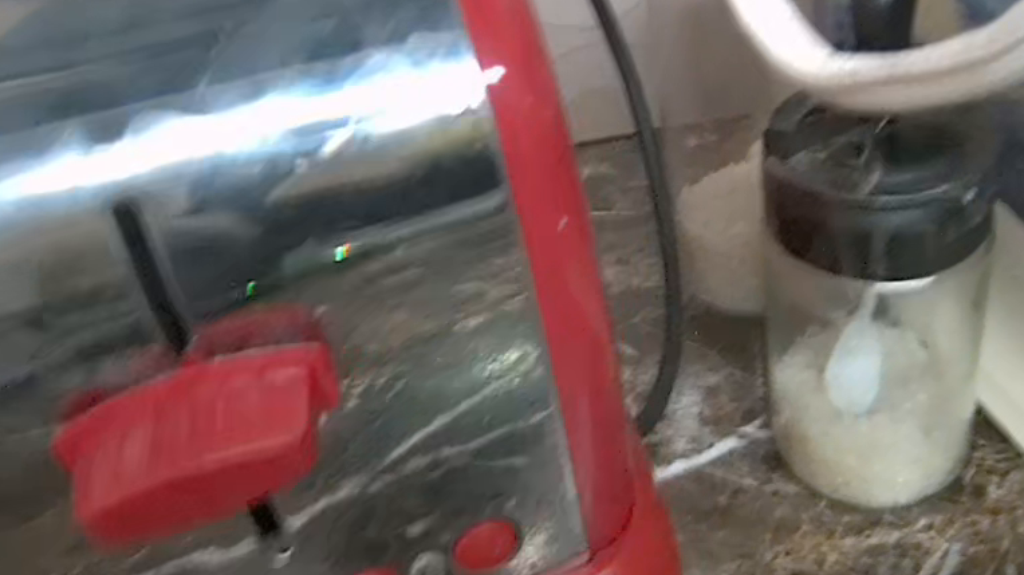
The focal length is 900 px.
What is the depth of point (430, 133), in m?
0.168
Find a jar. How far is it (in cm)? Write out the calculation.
Location: (871, 188)
Opposite edges: (765, 295), (983, 309)
Span in pixels = sqrt((983 - 765)**2 + (309 - 295)**2) = 218 px
True span ~ 5.8 cm
Depth = focal length * true span / span in pixels = 900 * 5.8 / 218 = 23.9 cm
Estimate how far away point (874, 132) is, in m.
0.233
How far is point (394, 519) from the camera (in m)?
0.198
